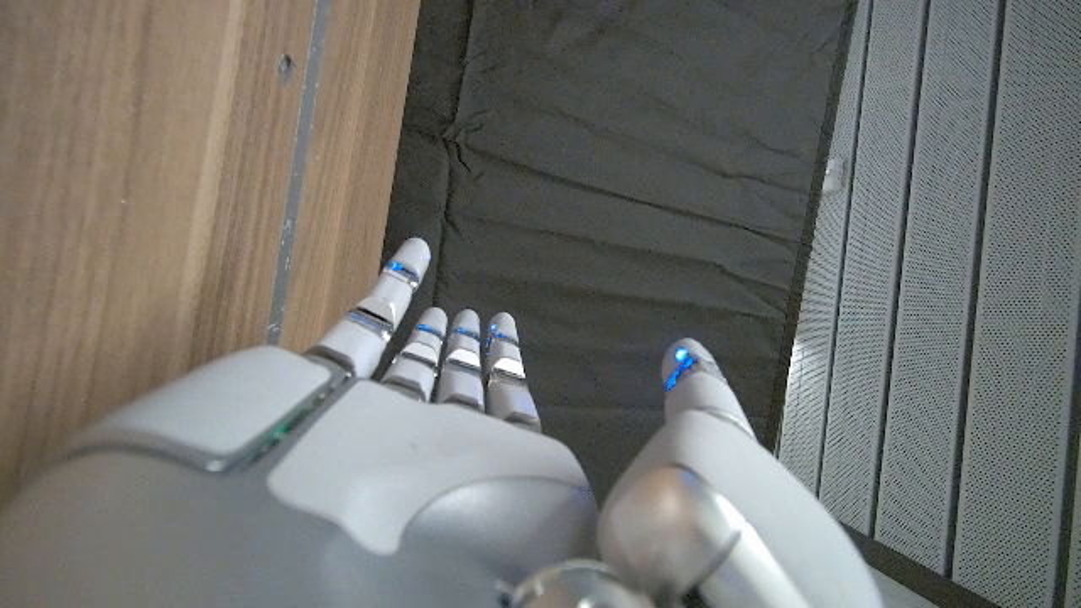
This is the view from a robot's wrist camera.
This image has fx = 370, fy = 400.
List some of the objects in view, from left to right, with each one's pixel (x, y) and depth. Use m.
1. brown wooden panel: [363, 75]; 0.337 m
2. grey perforated metal panel: [803, 421]; 1.519 m
3. grey perforated metal panel: [880, 176]; 1.345 m
4. grey perforated metal panel: [914, 502]; 1.137 m

